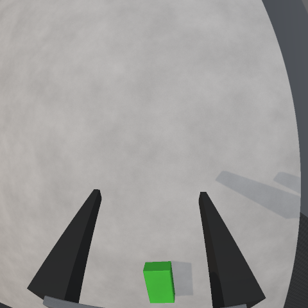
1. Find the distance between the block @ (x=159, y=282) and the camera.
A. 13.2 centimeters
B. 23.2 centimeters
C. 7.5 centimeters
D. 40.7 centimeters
B
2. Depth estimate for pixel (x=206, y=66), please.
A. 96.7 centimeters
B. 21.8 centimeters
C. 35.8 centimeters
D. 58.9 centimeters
B
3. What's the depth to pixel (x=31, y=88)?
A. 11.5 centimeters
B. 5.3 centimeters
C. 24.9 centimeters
C
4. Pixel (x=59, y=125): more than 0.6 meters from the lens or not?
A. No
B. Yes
A
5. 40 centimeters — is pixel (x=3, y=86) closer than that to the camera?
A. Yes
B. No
A
